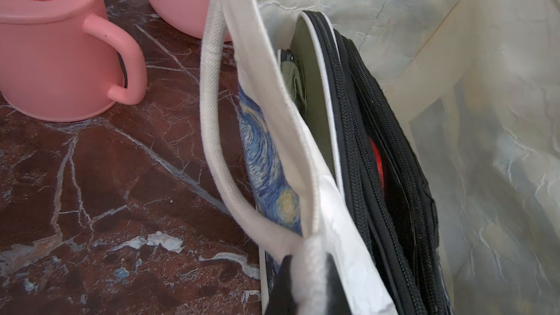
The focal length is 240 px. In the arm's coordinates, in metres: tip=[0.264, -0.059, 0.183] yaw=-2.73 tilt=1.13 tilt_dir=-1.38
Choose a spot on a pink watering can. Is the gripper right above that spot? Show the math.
Pink watering can: pixel (45, 40)
Where the gripper would land: (229, 291)
Error right in the image ≈ -0.174 m
Error up in the image ≈ 0.137 m
Image right, in the arm's axes = (cos(yaw), sin(yaw)) = (cos(-2.73), sin(-2.73)) = (-0.916, -0.400)
Image up, in the arm's axes = (-sin(yaw), cos(yaw)) = (0.400, -0.916)
Move = error right · image right + error up · image up = -0.174 · (-0.916, -0.400) + 0.137 · (0.400, -0.916) = (0.214, -0.056) m
Target = tip + move = (0.264, -0.059) + (0.214, -0.056) = (0.478, -0.115) m
Distance to move = √(0.214² + (-0.056)²) = 0.221 m
Lined up (within 0.02 m)? 0.221 ≥ 0.02, so no
